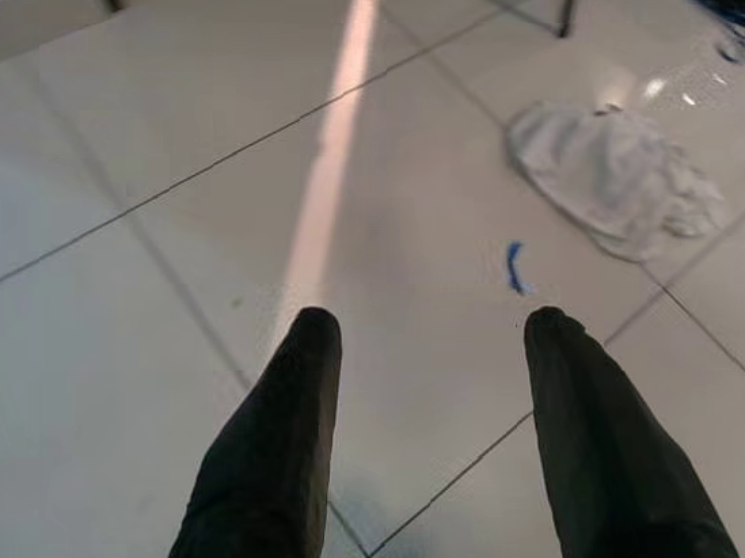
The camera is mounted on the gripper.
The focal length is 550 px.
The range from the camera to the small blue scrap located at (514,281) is 80.5 cm.
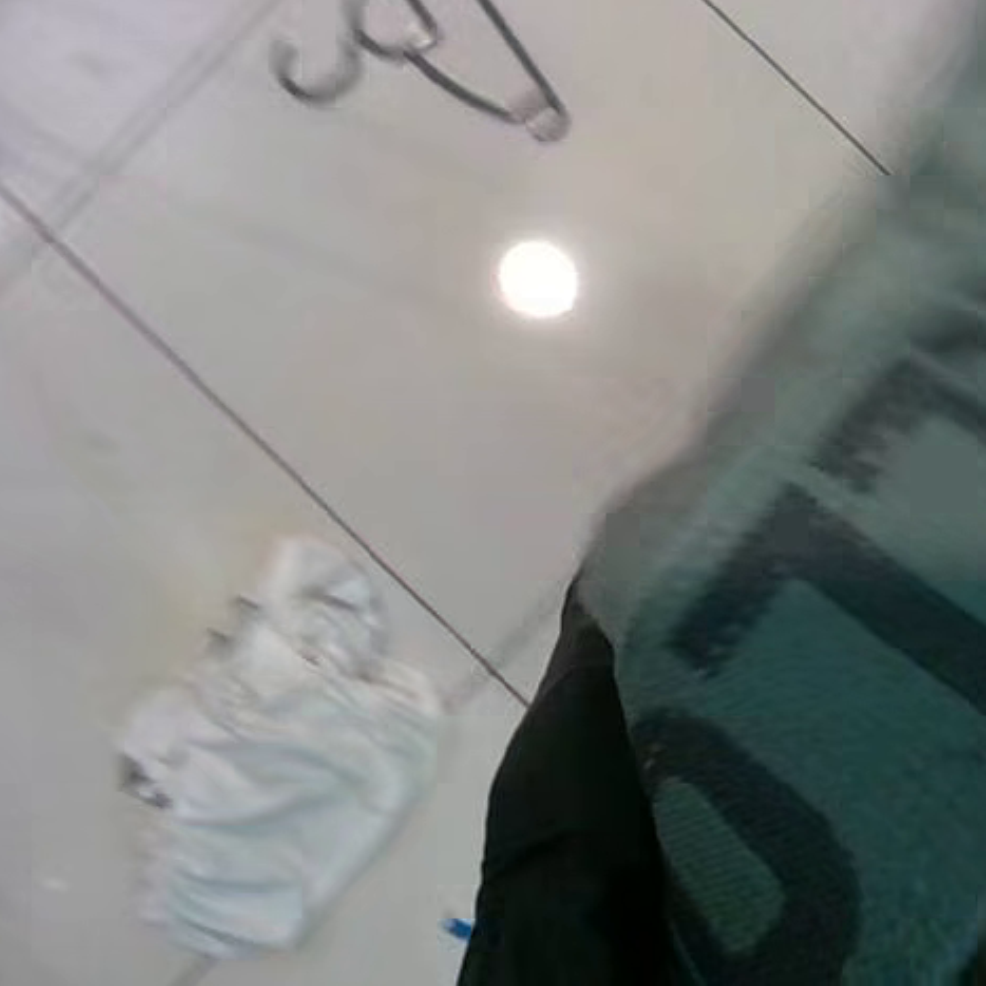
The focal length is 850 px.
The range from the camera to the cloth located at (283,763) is 68.6 cm.
